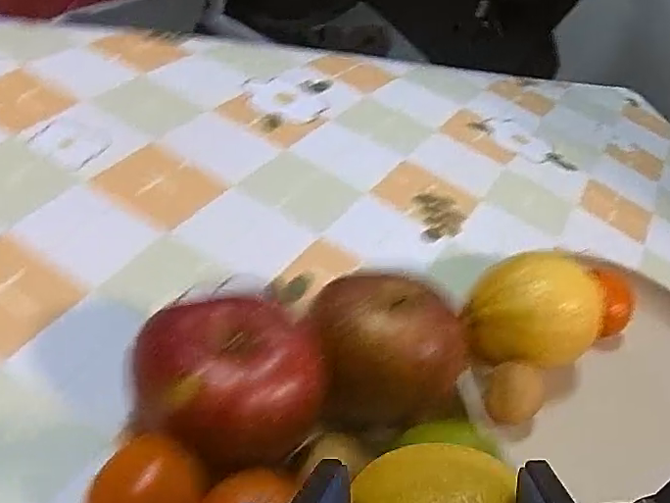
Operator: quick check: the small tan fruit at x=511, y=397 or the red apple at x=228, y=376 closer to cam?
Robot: Looks like the red apple.
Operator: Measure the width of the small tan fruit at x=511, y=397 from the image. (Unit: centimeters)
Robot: 2.7cm
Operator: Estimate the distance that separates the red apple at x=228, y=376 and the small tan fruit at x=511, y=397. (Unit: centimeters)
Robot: Roughly 13.1cm.
